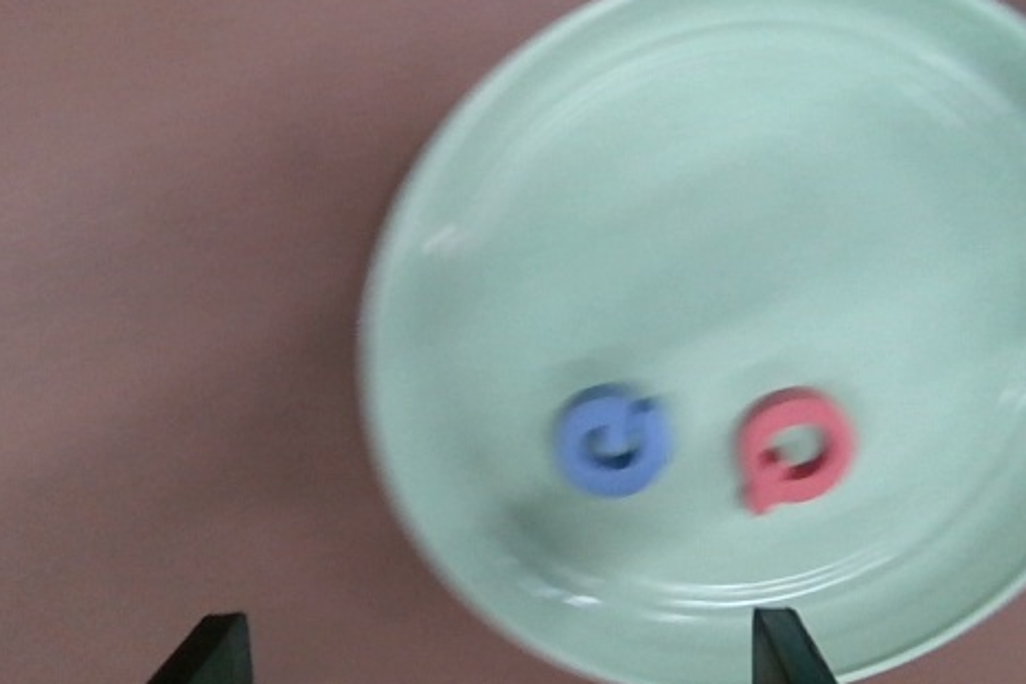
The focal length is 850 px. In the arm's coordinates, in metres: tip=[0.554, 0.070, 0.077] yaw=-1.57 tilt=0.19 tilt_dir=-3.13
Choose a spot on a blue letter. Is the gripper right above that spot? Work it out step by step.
Blue letter: pixel (612, 439)
Spot straight below the gripper: (515, 445)
Offset right in the image ≈ 0.026 m
Offset up in the image ≈ 0.003 m
Image right, in the arm's axes = (cos(yaw), sin(yaw)) = (cos(-1.57), sin(-1.57)) = (0.001, -1.000)
Image up, in the arm's axes = (-sin(yaw), cos(yaw)) = (1.000, 0.001)
Move = offset right × image right + offset up × image up = 0.026 × (0.001, -1.000) + 0.003 × (1.000, 0.001) = (0.003, -0.026) m
Target = tip + move = (0.554, 0.070) + (0.003, -0.026) = (0.557, 0.044) m
Distance to move = √(0.003² + (-0.026)²) = 0.026 m
Lined up (within 0.02 m)? 0.026 ≥ 0.02, so no
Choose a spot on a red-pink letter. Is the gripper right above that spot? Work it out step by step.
Red-pink letter: pixel (794, 450)
Spot straight below the gripper: (515, 445)
Offset right in the image ≈ 0.078 m
Offset up in the image ≈ -0.004 m
Image right, in the arm's axes = (cos(yaw), sin(yaw)) = (cos(-1.57), sin(-1.57)) = (0.001, -1.000)
Image up, in the arm's axes = (-sin(yaw), cos(yaw)) = (1.000, 0.001)
Move = offset right × image right + offset up × image up = 0.078 × (0.001, -1.000) + (-0.004) × (1.000, 0.001) = (-0.004, -0.078) m
Target = tip + move = (0.554, 0.070) + (-0.004, -0.078) = (0.550, -0.008) m
Distance to move = √((-0.004)² + (-0.078)²) = 0.078 m
Lined up (within 0.02 m)? 0.078 ≥ 0.02, so no
